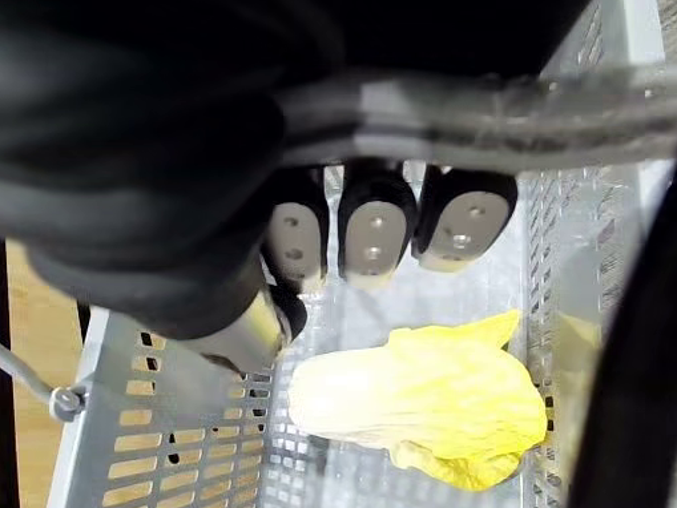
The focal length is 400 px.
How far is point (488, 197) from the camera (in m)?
0.078
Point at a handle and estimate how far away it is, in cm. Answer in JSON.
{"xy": [516, 99], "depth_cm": 6.3}
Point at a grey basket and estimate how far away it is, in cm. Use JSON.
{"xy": [145, 500], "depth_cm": 22.3}
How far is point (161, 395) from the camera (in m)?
0.230
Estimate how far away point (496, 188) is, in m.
0.077
